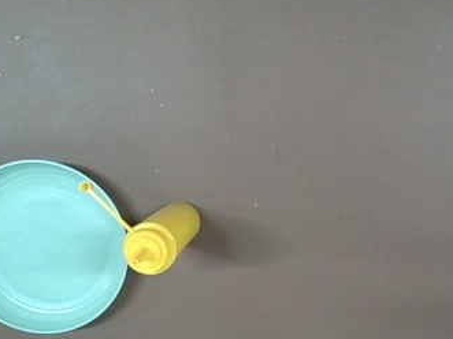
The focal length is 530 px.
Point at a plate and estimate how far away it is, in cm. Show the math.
Position in the image: (37, 250)
Edges: (39, 160), (39, 332)
Size in pixels = 332 - 160 = 172 px
True size: about 19.6 cm
Distance from the camera = focal length * true size / size in pixels = 530 * 19.6 / 172 = 60.4 cm
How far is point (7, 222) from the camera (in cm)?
59.7
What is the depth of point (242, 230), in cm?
60.8
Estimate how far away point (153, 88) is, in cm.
58.5
